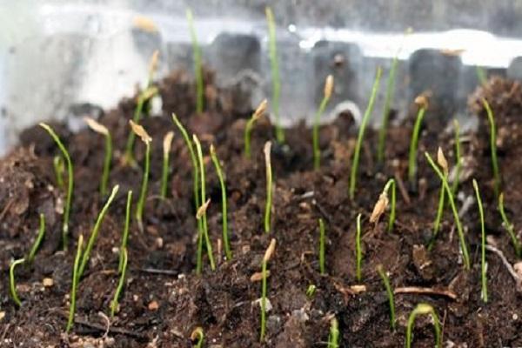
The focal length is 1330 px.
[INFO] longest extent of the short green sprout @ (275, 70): 3.3 cm
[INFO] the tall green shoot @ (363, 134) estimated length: 3.0 cm
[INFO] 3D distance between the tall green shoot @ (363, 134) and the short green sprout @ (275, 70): 2.9 cm
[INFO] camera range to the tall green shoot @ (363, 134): 31.6 cm
